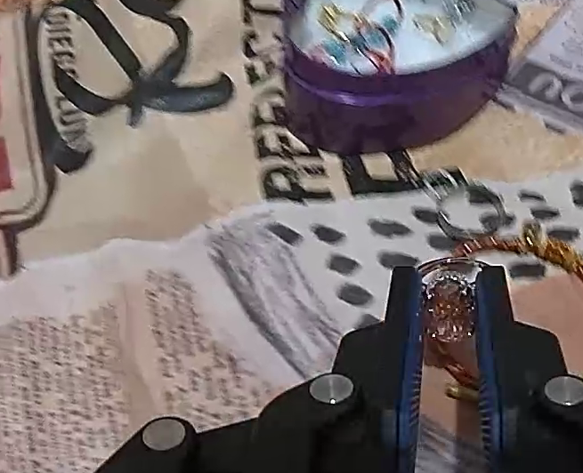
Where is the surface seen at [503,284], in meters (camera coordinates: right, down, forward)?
(0.044, 0.011, 0.109)

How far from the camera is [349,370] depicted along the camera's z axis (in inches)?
3.61

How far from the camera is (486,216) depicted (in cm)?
17.1

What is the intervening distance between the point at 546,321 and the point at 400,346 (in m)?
0.07

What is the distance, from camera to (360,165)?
18.7 centimetres

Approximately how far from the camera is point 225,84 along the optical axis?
0.744 feet

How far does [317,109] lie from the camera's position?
180 millimetres

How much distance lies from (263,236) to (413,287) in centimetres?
6.4

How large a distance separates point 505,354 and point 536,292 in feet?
0.24

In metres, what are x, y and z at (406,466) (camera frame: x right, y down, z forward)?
(0.015, 0.034, 0.074)

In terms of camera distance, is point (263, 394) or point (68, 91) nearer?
point (263, 394)

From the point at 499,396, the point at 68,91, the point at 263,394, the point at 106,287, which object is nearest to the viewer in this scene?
the point at 499,396

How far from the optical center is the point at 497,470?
68 millimetres

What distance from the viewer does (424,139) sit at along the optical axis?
19.2cm

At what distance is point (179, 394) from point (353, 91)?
107 mm

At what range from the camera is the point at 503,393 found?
7.8 centimetres

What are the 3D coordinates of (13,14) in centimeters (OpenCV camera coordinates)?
(-15.2, -10.2, 24.2)

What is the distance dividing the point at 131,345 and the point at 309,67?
10.2 cm

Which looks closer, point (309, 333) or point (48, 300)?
point (309, 333)

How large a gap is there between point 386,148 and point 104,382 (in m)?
0.12

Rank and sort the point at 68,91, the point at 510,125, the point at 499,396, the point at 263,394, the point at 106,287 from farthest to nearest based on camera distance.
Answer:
the point at 68,91
the point at 510,125
the point at 106,287
the point at 263,394
the point at 499,396

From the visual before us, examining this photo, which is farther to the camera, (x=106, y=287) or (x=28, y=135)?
(x=28, y=135)

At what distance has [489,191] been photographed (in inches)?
7.01
